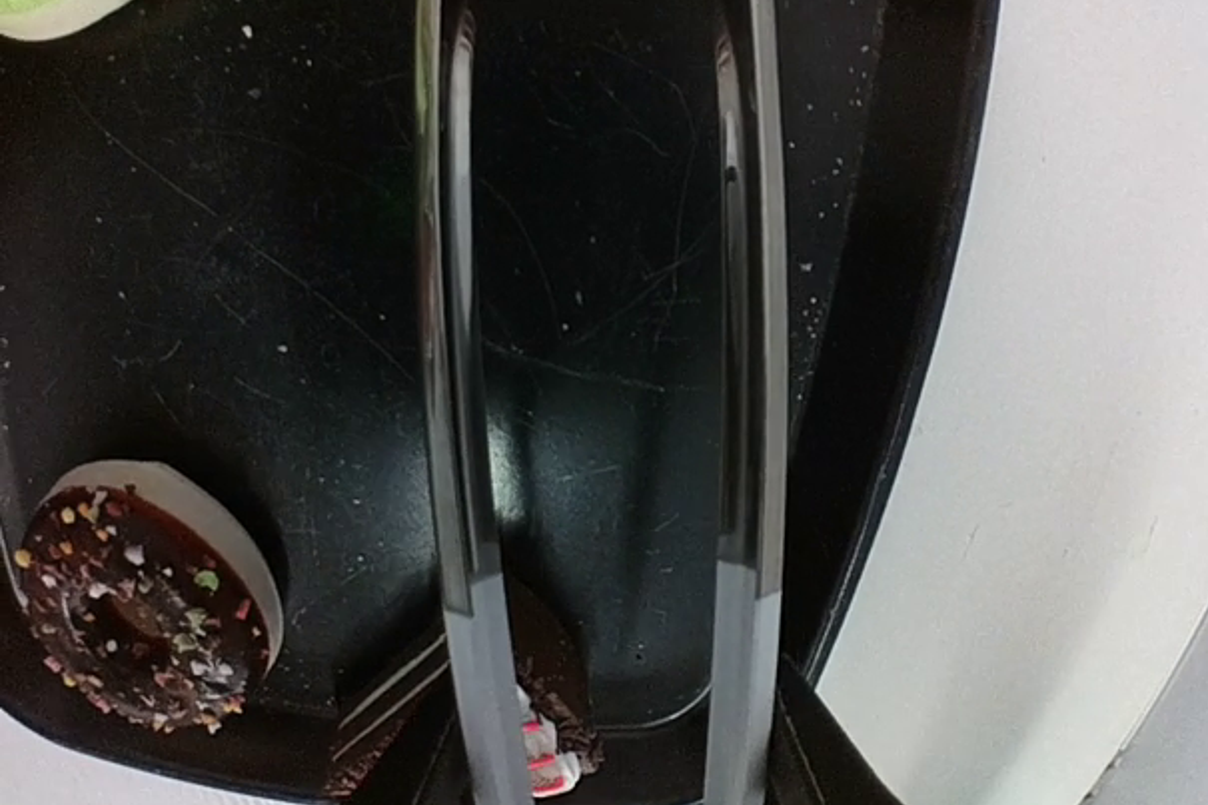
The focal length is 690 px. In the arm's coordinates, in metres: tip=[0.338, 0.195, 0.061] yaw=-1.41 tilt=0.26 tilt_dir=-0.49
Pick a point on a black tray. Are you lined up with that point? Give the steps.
Black tray: pixel (210, 318)
Spot straight below the gripper: (575, 498)
Offset right in the image ≈ -0.078 m
Offset up in the image ≈ 0.047 m
Image right, in the arm's axes = (cos(yaw), sin(yaw)) = (cos(-1.41), sin(-1.41)) = (0.160, -0.987)
Image up, in the arm's axes = (-sin(yaw), cos(yaw)) = (0.987, 0.160)
Move = offset right × image right + offset up × image up = -0.078 × (0.160, -0.987) + 0.047 × (0.987, 0.160) = (0.034, 0.085) m
Goal = tip + move = (0.338, 0.195) + (0.034, 0.085) = (0.372, 0.280) m
Length of the move = √(0.034² + 0.085²) = 0.092 m
Lined up (within 0.02 m)? 0.092 ≥ 0.02, so no
